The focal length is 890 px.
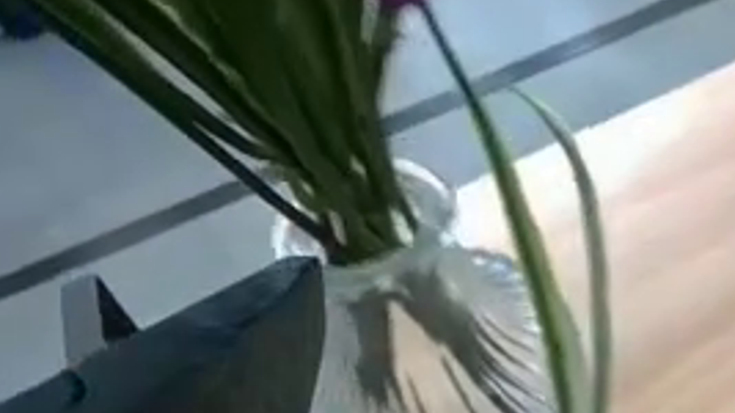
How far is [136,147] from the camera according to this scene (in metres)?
2.276

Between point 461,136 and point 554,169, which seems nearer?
point 554,169

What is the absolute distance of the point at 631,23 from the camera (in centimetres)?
200.3

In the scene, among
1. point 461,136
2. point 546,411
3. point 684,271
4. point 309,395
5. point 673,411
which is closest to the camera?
point 309,395

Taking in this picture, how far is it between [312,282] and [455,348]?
0.126 feet

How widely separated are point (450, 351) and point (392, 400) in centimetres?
1.2

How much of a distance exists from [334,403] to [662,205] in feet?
0.593

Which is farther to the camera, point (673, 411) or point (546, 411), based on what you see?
point (673, 411)

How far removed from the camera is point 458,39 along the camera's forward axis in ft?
7.095

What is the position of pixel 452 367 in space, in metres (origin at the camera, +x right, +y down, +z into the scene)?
(0.013, 0.025, 0.139)

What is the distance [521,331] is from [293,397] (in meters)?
0.055

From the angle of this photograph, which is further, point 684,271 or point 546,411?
point 684,271

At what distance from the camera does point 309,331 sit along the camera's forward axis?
106 millimetres

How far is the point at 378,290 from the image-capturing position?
131mm

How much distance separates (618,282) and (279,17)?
0.196m

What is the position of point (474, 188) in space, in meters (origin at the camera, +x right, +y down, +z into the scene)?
(0.039, -0.006, 0.319)

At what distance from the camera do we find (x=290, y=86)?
0.110m

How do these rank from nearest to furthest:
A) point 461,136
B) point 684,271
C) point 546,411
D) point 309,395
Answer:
point 309,395
point 546,411
point 684,271
point 461,136

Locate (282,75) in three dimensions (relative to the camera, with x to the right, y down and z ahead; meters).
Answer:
(-0.010, -0.016, 0.109)

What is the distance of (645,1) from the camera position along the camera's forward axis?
2.050 meters

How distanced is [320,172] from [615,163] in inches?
8.44

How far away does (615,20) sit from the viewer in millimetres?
2031

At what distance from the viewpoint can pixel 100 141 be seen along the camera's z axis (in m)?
2.339
